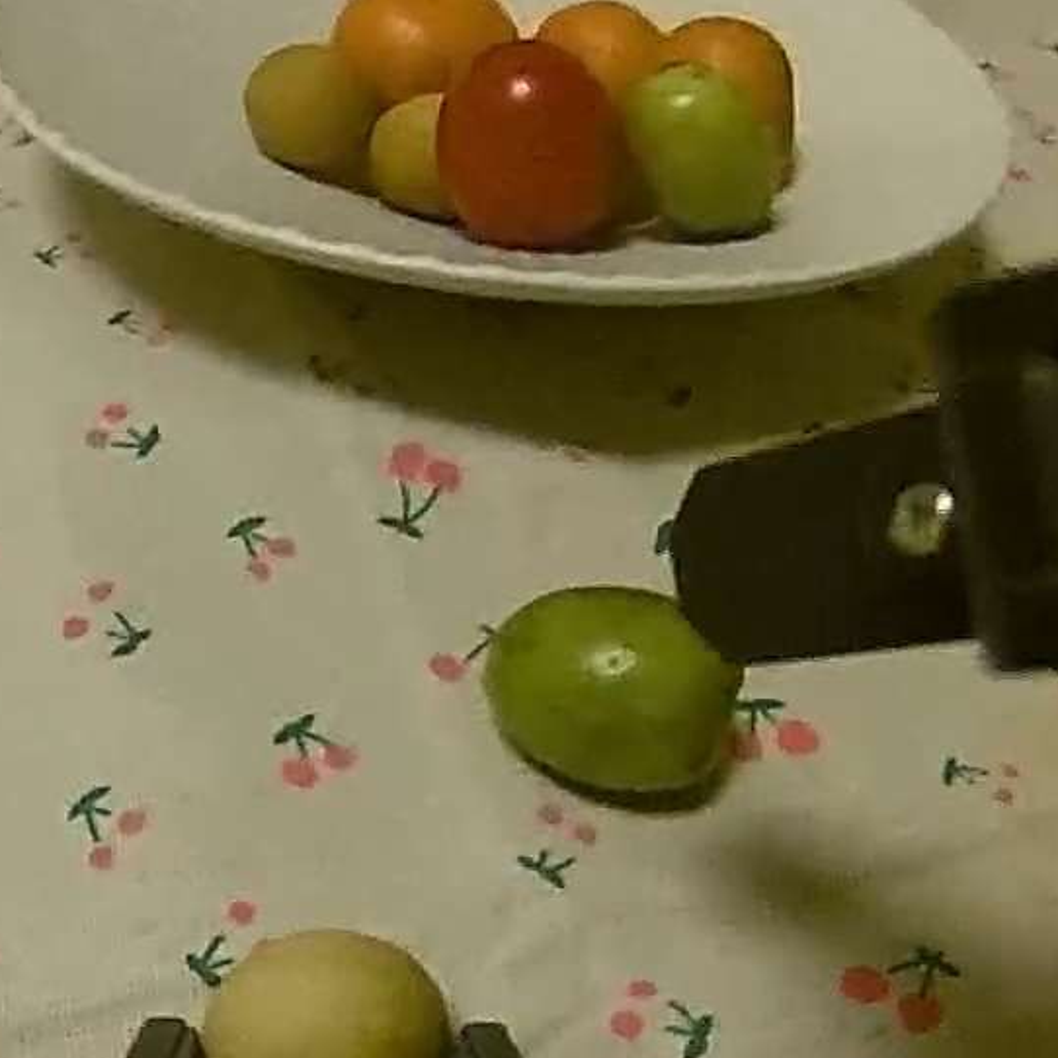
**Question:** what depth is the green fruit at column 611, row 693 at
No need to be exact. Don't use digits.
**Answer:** nineteen centimetres

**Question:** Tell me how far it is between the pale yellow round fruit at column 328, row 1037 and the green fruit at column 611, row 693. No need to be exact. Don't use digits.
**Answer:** six centimetres

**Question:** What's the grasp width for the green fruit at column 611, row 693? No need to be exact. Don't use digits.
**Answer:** three centimetres

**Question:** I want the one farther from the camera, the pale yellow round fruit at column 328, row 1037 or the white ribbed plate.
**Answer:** the white ribbed plate

